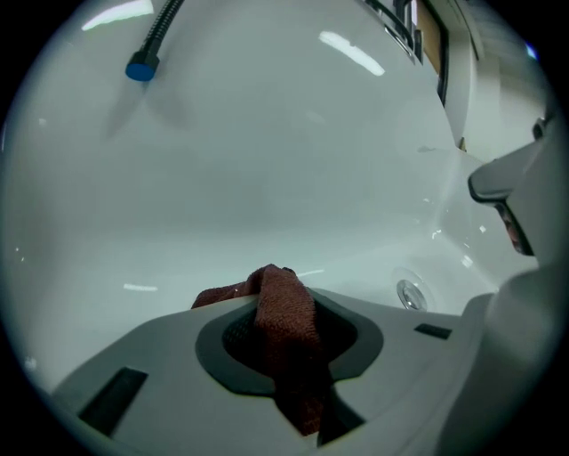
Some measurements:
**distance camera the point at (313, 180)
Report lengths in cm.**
It's about 16.9 cm away.

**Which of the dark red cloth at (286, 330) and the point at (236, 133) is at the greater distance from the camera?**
The more distant is the point at (236, 133).

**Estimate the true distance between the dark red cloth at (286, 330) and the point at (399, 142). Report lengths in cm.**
The distance is about 28.3 cm.

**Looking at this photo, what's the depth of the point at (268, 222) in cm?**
18.4 cm or so.

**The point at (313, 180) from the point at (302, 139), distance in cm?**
My estimate is 5.3 cm.

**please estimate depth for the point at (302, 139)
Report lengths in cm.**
It's roughly 14.4 cm from the lens.

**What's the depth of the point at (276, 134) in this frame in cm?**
I'd estimate 13.7 cm.

